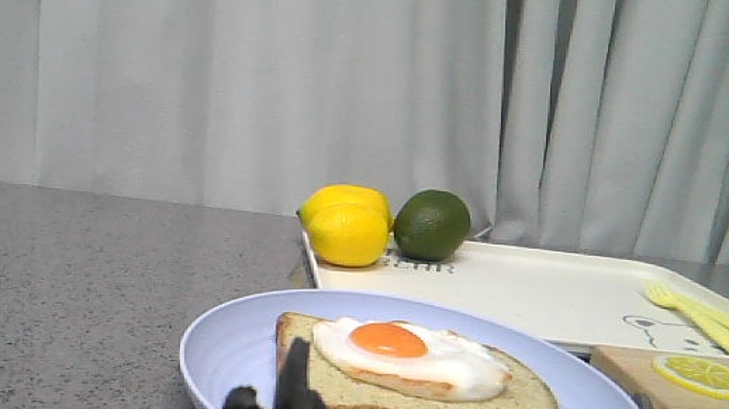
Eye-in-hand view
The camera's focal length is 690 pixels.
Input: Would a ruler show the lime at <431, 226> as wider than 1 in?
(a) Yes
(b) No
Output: (a) Yes
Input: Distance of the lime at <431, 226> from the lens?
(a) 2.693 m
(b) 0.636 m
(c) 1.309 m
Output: (b) 0.636 m
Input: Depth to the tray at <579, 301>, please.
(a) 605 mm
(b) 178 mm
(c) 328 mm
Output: (a) 605 mm
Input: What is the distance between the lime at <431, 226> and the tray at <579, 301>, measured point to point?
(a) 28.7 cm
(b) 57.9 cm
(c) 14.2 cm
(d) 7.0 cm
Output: (c) 14.2 cm
